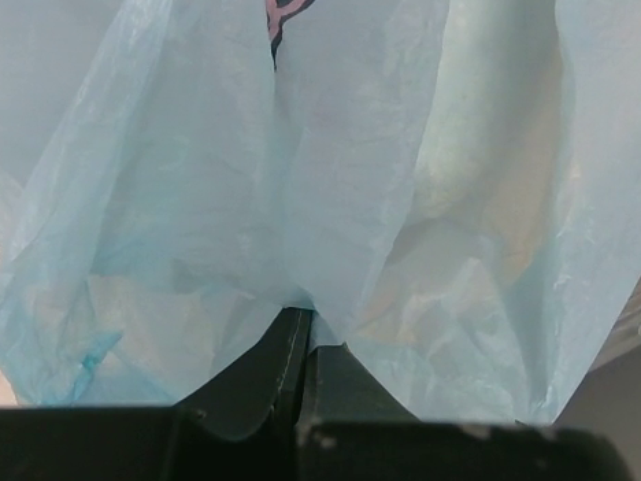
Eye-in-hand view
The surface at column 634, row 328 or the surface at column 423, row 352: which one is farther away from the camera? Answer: As for the surface at column 634, row 328 and the surface at column 423, row 352, the farther away is the surface at column 634, row 328.
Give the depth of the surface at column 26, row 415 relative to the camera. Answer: The surface at column 26, row 415 has a depth from the camera of 33 mm.
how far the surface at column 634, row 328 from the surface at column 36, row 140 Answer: A straight line from the surface at column 634, row 328 to the surface at column 36, row 140 would be 384 mm long.
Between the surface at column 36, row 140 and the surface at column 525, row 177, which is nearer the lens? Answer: Of the surface at column 36, row 140 and the surface at column 525, row 177, the one nearer the lens is the surface at column 36, row 140.
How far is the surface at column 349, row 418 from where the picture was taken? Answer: In this image, the depth of the surface at column 349, row 418 is roughly 73 mm.
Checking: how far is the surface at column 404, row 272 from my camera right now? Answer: The surface at column 404, row 272 sits 281 mm from the camera.
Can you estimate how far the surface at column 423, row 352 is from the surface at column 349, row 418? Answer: The surface at column 349, row 418 and the surface at column 423, row 352 are 223 mm apart.
